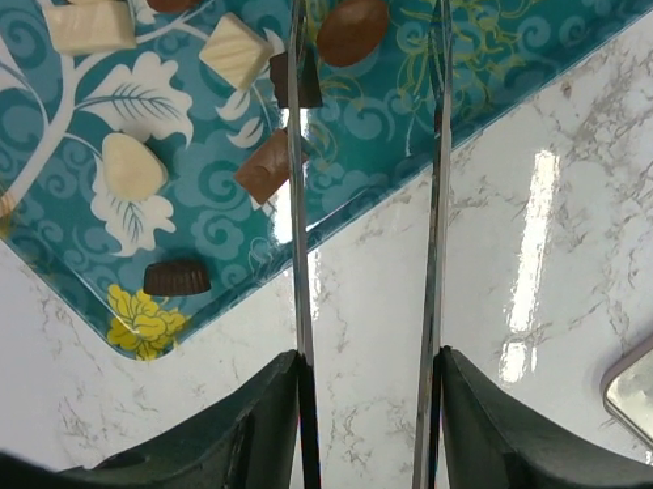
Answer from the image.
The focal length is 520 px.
Suppose the image is cut down the middle and the two halves trade places. Would the part of the teal flowered tray near (33, 111) then sit in the right-hand half?
yes
Suppose I mirror this picture across its horizontal axis. Would the teal flowered tray near (33, 111) then appear on the left or right?
left
